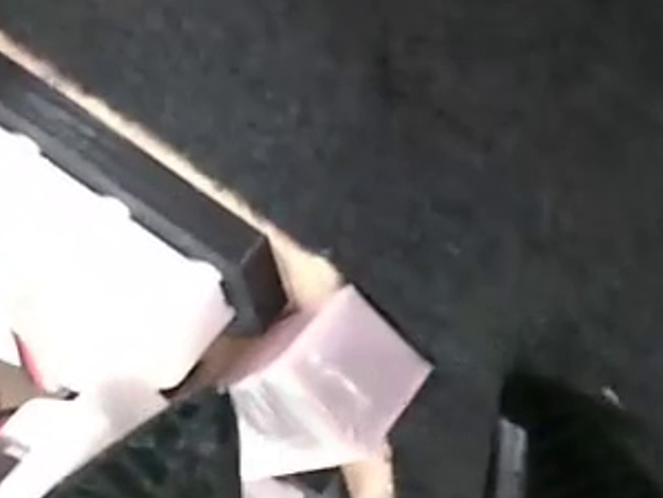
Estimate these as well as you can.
<question>How far does the surface at <67, 492> lie from the point of view of this shot (millimetres)?</question>
<answer>107</answer>
<question>Are the camera and the surface at <23, 410> separated by more than 380 mm? (yes/no)</question>
<answer>No</answer>
<question>Judging from the image, how far is the surface at <122, 58> from the surface at <82, 96> (millimetres)?</question>
<answer>15</answer>
<question>Need depth of the surface at <374, 171> from the camera. [millimetres]</question>
<answer>108</answer>
<question>farther from camera: the surface at <414, 25> than the surface at <82, 96>? (yes/no)</question>
<answer>No</answer>
<question>So how far away from us is the surface at <544, 260> in this picture (millimetres)?</question>
<answer>104</answer>
<question>please estimate depth for the surface at <122, 58>
[millimetres]</question>
<answer>119</answer>
<question>Now find how far the surface at <374, 171> is from the surface at <23, 410>. [millimetres]</question>
<answer>79</answer>
